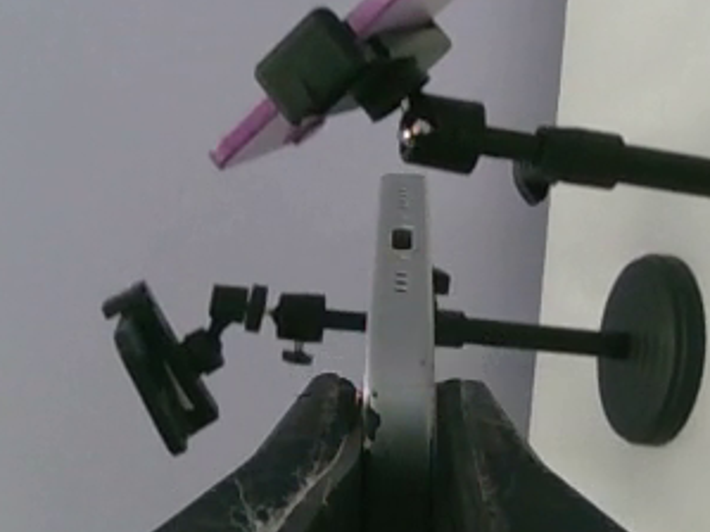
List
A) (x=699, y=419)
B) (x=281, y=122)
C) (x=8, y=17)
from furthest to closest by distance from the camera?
(x=8, y=17), (x=699, y=419), (x=281, y=122)

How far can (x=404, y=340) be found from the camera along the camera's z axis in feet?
0.420

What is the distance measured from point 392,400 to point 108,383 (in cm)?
72.1

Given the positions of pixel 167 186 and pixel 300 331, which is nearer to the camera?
pixel 300 331

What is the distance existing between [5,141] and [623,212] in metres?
0.470

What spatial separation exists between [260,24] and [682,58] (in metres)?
0.369

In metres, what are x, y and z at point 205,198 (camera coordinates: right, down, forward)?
(-0.118, -0.054, 0.829)

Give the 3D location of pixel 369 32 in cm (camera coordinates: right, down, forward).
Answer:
(0.5, -7.6, 33.4)

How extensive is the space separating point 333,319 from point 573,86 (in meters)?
0.327

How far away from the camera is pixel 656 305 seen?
1.855ft

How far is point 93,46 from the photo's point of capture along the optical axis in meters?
0.818

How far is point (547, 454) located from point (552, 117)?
30.0 centimetres

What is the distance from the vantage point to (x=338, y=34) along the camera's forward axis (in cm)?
32.6

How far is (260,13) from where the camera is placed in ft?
2.759

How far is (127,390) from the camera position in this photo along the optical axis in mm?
814

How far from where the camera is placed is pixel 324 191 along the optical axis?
2.774 feet

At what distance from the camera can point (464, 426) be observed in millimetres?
113

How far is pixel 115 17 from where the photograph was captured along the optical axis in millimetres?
822

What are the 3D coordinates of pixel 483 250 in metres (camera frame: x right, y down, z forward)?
(0.110, -0.013, 0.865)

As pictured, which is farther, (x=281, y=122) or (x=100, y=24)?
(x=100, y=24)

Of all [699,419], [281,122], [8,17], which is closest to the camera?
[281,122]

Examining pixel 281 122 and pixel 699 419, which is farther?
pixel 699 419

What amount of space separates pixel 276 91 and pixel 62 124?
20.37 inches
